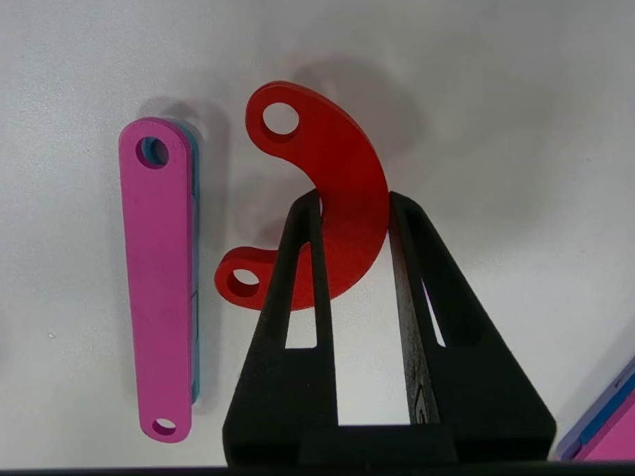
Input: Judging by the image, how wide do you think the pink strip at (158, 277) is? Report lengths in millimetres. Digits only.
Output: 21
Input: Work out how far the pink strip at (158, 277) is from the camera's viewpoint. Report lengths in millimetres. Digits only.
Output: 144
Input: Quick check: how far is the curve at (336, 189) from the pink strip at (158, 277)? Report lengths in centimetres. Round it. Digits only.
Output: 7
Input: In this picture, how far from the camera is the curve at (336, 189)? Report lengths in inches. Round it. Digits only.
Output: 5
